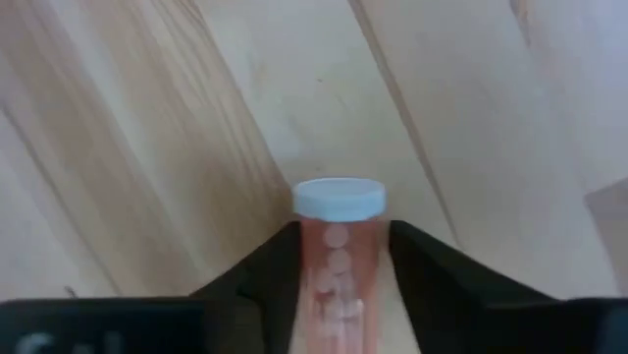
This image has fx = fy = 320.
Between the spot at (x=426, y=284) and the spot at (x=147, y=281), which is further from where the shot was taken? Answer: The spot at (x=147, y=281) lies farther out.
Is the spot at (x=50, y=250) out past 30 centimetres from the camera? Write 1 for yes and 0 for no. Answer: 0
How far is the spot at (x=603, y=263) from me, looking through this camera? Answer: Roughly 10.2 centimetres.
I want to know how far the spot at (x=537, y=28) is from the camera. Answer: 9.2 centimetres or so.
